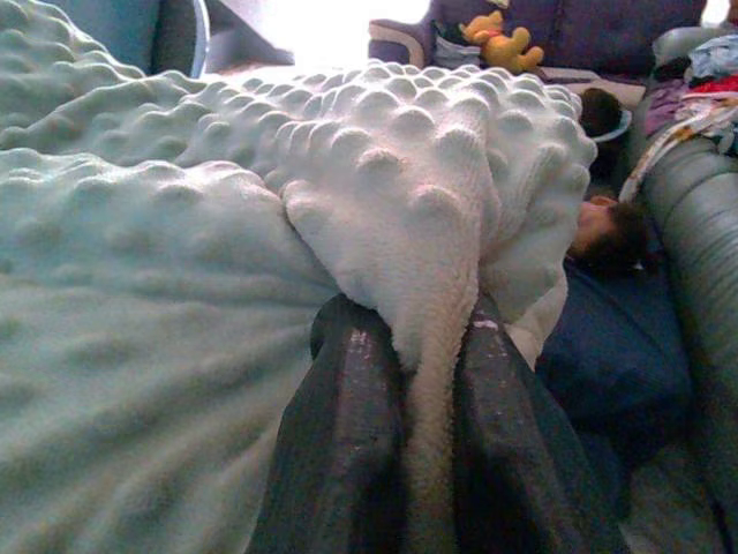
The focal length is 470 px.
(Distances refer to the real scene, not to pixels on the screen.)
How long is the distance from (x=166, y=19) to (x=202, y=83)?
2.205 feet

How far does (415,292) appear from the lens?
7.1 cm

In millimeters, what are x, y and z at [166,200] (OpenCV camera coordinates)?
(-45, -16, 103)

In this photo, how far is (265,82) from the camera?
17.8cm

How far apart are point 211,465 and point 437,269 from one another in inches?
2.01

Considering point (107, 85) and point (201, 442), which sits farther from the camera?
point (107, 85)

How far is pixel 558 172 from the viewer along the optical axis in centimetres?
12.4

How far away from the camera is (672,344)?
83.2 centimetres

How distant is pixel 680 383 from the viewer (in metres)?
0.79

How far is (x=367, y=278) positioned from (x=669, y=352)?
3.018 feet

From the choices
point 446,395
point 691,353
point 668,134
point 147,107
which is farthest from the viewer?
point 668,134

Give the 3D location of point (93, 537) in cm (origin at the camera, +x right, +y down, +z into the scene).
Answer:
(-4.3, 4.1, 7.2)

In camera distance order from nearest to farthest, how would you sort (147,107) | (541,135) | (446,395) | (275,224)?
(446,395)
(275,224)
(541,135)
(147,107)

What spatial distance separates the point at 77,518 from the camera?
0.239 feet

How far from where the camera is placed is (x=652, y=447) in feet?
2.86

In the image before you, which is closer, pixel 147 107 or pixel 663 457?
pixel 147 107

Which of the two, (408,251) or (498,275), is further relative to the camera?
(498,275)

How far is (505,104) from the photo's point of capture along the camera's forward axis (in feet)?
0.45

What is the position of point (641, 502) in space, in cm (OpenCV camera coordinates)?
(49.0, 41.3, 84.5)

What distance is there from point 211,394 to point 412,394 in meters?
0.04

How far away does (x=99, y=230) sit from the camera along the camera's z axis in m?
0.10

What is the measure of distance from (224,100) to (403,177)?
11.0 cm

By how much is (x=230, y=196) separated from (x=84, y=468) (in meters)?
0.06
